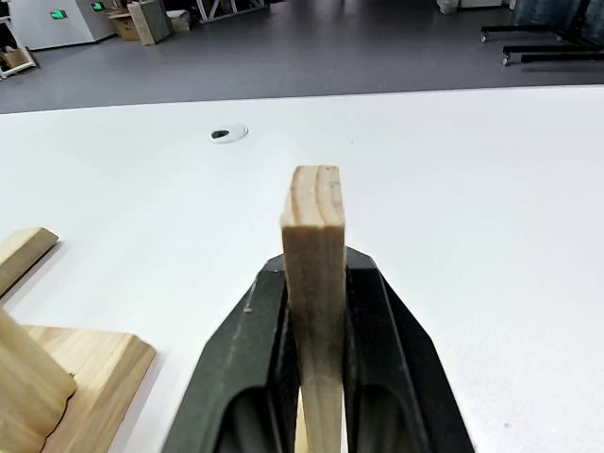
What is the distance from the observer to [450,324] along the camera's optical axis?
0.193 m

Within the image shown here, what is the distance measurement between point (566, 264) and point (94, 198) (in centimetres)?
48.4

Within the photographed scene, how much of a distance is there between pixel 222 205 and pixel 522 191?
0.304 metres

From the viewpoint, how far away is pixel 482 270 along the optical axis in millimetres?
220

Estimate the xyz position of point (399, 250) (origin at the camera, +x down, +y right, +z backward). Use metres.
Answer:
(0.009, 0.074, -0.242)

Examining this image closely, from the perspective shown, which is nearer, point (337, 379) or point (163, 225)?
point (337, 379)

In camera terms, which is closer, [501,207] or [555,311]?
[555,311]

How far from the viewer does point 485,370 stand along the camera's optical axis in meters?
0.171

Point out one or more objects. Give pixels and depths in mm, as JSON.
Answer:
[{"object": "wooden bar", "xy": [315, 216], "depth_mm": 59}]

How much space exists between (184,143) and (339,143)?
0.767ft

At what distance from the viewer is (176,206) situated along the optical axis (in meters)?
0.322

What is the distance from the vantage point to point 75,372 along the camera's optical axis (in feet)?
0.544

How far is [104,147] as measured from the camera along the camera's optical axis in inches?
17.75

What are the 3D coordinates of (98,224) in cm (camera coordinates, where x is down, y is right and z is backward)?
(-1.8, -23.3, -31.3)

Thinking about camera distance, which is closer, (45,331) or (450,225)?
(45,331)

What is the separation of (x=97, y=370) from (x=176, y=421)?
0.159 m

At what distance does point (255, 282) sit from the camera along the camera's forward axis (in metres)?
0.074

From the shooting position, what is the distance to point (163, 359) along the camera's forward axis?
0.197 metres
